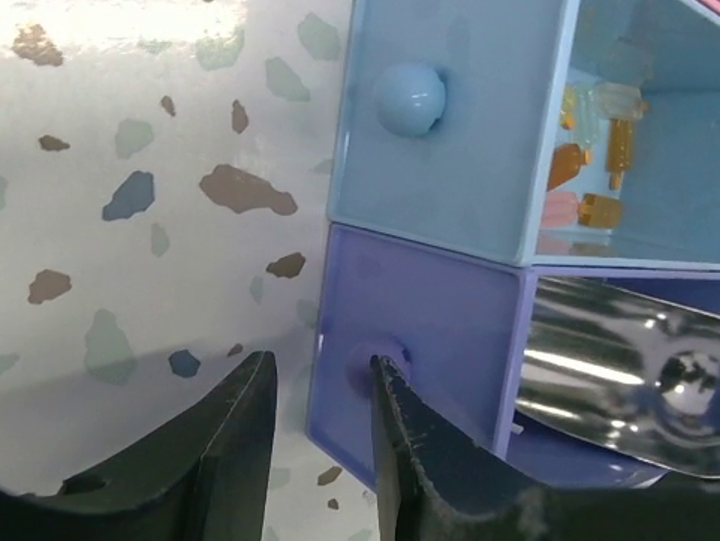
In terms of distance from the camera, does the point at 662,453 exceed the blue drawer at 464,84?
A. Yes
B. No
A
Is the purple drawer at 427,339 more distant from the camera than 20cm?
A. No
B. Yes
A
